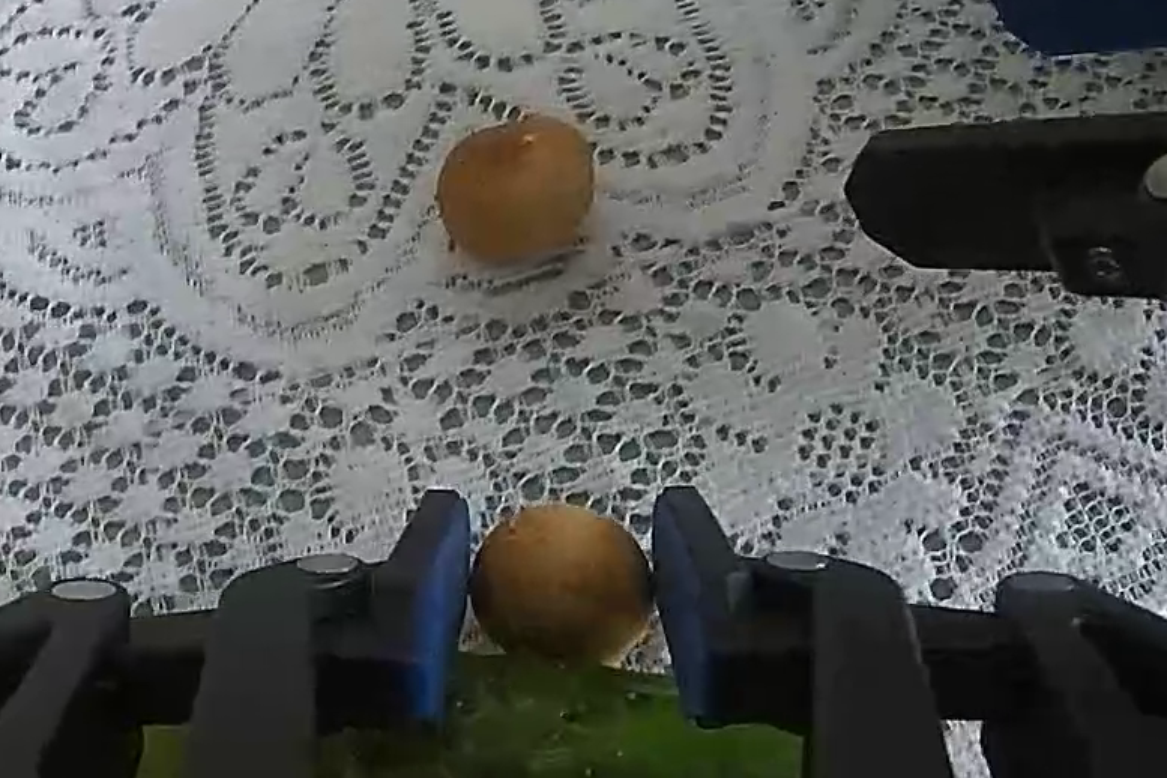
Query: What depth does the camera see the small brown round fruit at (511, 191) at? (Unit: millimetres) Answer in a sentence.
Result: The estimated depth of the small brown round fruit at (511, 191) from the camera is 189 mm.
Query: Before I do anything, I need to know how wide the small brown round fruit at (511, 191) is. (Unit: millimetres) Answer in a sentence.
Result: The small brown round fruit at (511, 191) has a width of 27 mm.
